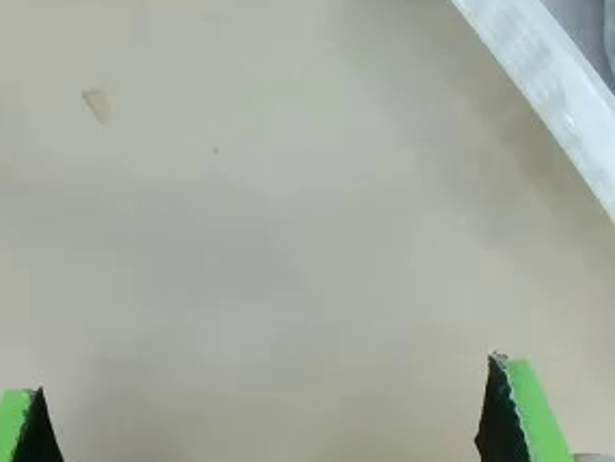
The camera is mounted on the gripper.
[INFO] the surface at (452, 327) z-depth (cm): 24
[INFO] the surface at (223, 31) camera distance (cm): 25
[INFO] measured depth of the surface at (424, 195) (cm): 24
